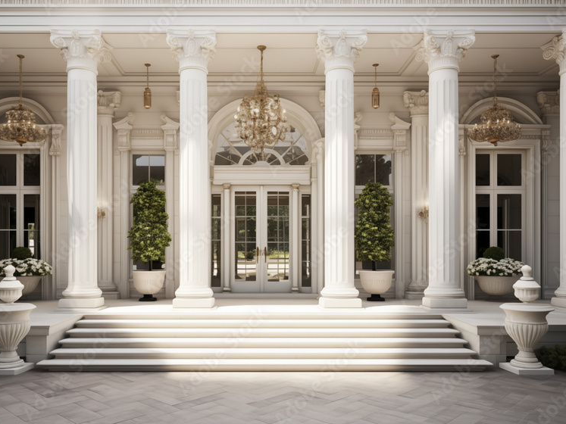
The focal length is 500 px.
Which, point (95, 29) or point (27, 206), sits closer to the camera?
point (95, 29)

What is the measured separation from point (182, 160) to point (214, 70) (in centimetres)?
312

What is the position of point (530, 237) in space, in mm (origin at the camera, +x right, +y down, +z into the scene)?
(5222, 538, 10788)

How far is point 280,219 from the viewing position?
11049mm

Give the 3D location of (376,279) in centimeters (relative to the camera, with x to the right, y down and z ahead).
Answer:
(183, 131, 983)

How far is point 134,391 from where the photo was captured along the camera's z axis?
5.53 meters

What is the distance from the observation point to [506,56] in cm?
959

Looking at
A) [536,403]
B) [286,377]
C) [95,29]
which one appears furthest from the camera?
[95,29]

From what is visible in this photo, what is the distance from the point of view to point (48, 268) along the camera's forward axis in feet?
32.5

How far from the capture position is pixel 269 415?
15.8 feet

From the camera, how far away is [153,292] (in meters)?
9.83

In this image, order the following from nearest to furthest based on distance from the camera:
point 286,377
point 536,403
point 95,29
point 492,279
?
1. point 536,403
2. point 286,377
3. point 95,29
4. point 492,279

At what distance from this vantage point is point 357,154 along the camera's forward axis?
10908mm

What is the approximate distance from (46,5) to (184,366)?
6.00 m

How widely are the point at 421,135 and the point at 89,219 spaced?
6920 millimetres

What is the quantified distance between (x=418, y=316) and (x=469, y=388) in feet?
6.42

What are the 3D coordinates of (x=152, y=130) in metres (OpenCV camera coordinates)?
(-2.80, -1.75, 10.57)

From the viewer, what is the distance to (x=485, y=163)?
36.1ft

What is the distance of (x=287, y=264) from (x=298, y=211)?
1.20m

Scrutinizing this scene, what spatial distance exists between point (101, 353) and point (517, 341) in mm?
5471

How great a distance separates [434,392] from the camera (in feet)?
18.4

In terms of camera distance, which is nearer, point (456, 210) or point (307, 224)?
point (456, 210)

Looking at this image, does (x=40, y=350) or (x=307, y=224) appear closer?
(x=40, y=350)
